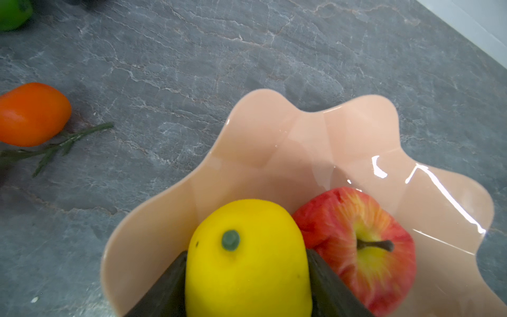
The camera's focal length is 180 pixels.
(1) How far apart are the jaw tips and the red apple seen at (356, 236)? Don't use digits.
Solution: Six centimetres
(2) How distant is the yellow lemon seen at (247, 278) from the gripper fingertips? Don't use digits.
Solution: Four centimetres
